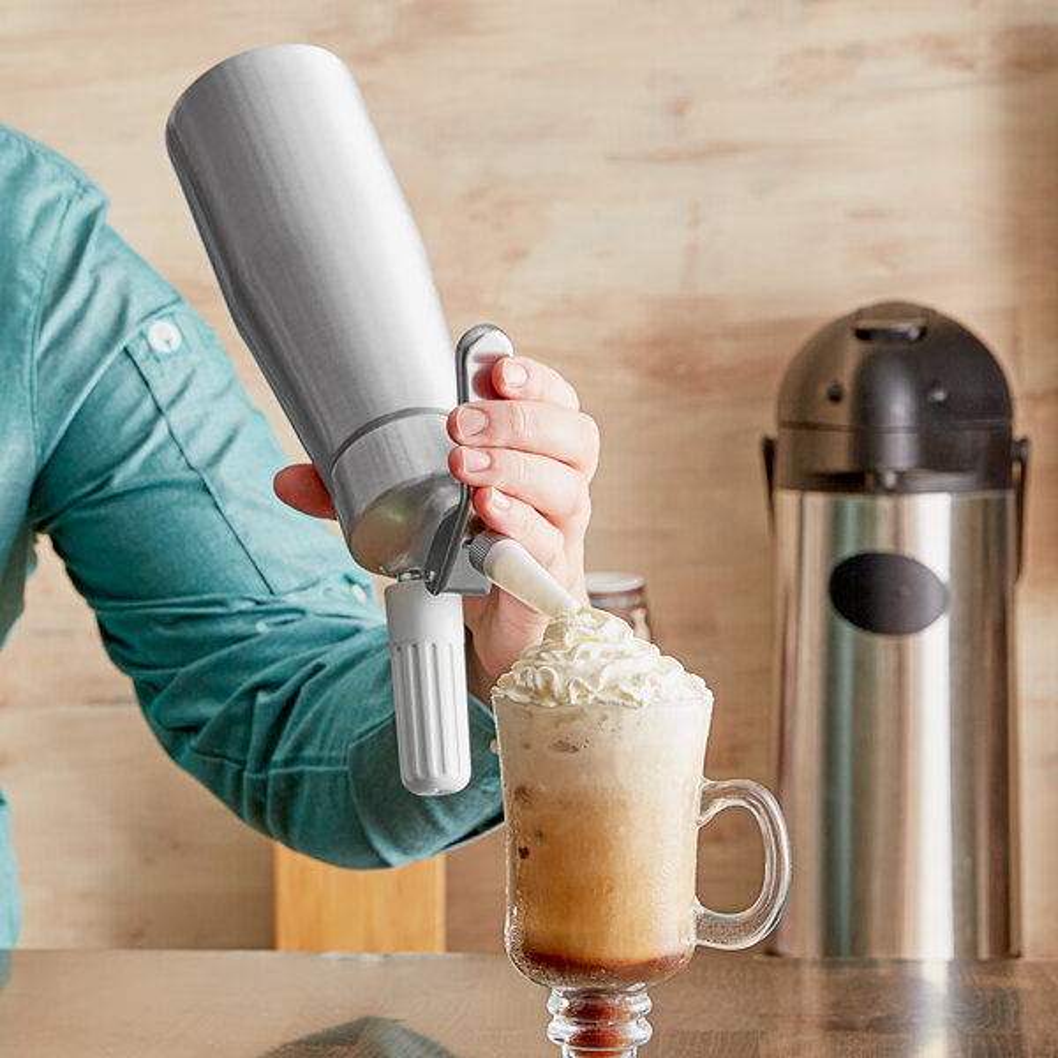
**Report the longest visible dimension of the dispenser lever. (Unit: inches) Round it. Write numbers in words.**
Four inches.

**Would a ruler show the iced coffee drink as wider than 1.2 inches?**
Yes.

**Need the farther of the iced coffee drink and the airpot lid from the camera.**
The airpot lid.

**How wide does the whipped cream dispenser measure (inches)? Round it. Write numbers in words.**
Three inches.

